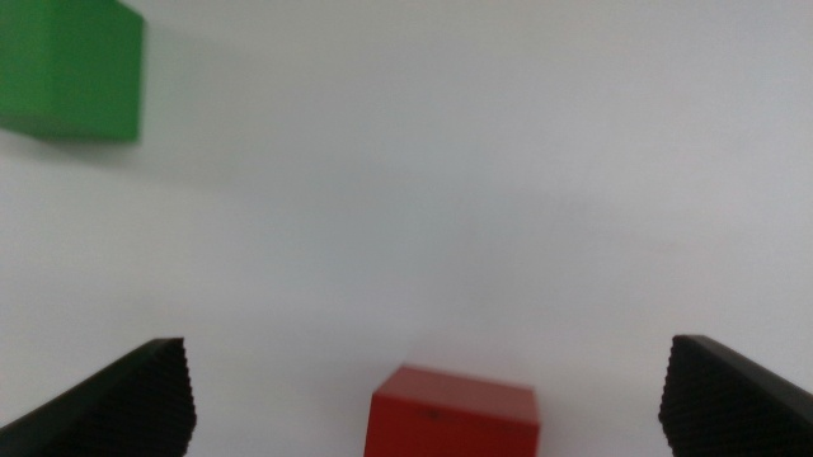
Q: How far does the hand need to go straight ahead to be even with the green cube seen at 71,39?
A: About 0.098 m.
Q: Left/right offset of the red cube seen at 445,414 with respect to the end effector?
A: That's 0.006 m to the right.
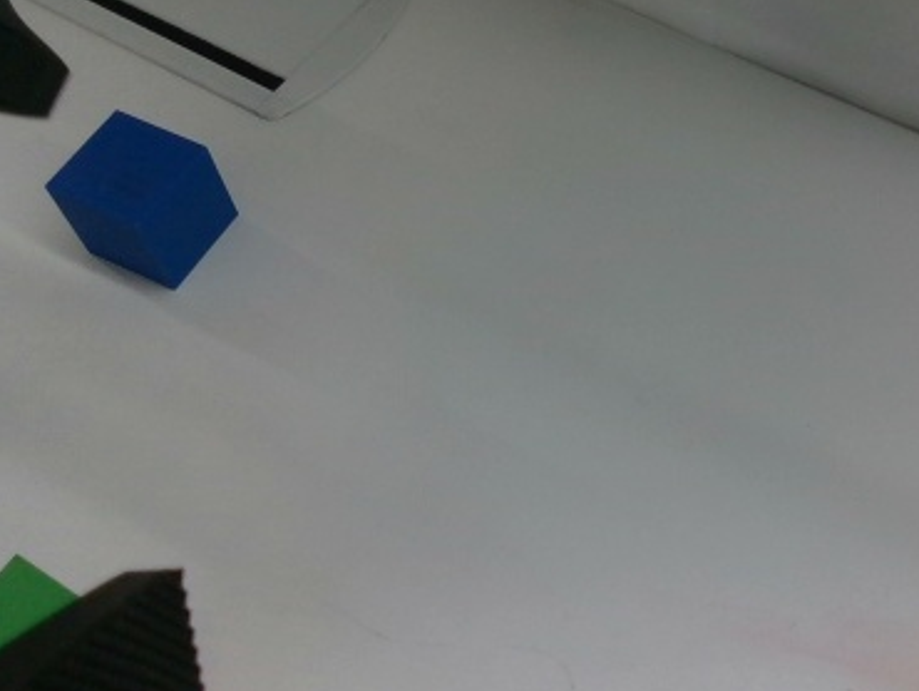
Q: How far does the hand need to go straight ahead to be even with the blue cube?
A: About 0.378 m.
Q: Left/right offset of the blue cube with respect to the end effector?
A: That's 0.220 m to the left.
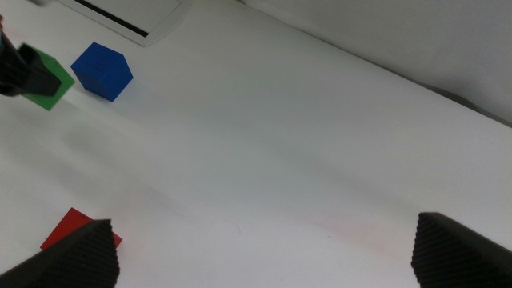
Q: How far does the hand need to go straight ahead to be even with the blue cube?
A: About 0.384 m.
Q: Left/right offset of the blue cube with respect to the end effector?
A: That's 0.213 m to the left.
